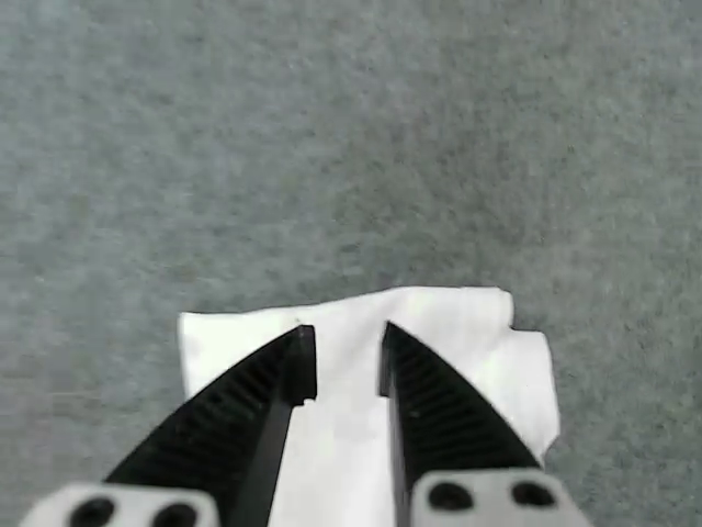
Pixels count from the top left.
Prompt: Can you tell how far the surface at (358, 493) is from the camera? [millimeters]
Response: 257

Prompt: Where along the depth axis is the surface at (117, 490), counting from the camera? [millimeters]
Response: 75

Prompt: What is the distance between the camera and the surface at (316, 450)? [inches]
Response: 10

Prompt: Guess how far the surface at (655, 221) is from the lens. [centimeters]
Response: 30

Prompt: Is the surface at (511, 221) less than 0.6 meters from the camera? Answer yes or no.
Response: Yes.

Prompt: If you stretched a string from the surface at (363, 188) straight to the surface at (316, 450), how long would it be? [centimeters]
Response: 14

